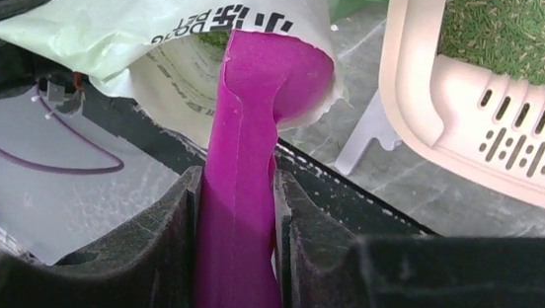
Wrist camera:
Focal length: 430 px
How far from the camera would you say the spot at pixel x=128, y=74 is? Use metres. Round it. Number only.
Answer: 0.19
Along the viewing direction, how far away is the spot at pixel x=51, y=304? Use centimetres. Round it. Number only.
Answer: 4
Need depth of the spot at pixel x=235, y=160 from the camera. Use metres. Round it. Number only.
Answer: 0.13
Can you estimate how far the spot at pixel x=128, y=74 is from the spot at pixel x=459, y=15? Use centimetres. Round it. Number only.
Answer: 27
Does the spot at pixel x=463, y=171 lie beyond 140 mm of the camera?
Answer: yep
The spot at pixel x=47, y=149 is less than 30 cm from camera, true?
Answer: nope
